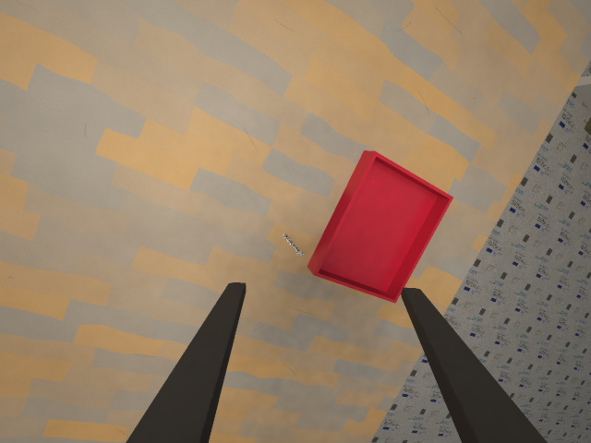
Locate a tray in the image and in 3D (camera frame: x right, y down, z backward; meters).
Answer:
[379, 228], at (0.068, 0.006, -0.227)

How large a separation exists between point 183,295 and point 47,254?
8.4cm

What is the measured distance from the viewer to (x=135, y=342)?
0.653ft

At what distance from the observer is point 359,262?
23.0cm

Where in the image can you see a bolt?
(293, 245)

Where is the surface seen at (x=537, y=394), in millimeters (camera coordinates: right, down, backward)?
(1392, 995, -1600)

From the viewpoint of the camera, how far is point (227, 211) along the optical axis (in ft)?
0.631

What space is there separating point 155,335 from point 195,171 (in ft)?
0.403

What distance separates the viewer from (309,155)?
0.198 meters

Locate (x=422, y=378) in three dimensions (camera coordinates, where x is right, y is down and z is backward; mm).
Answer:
(587, 727, -1287)

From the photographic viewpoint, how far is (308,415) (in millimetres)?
264

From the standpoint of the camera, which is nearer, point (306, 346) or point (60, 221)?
point (60, 221)

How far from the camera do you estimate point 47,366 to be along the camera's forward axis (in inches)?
7.35

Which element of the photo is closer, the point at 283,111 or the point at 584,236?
the point at 283,111

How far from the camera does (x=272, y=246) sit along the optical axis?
0.209 m

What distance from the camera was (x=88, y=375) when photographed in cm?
19.6

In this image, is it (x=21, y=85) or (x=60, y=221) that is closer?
(x=21, y=85)

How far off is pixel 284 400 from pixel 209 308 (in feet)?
0.389

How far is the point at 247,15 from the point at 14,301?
8.83 inches
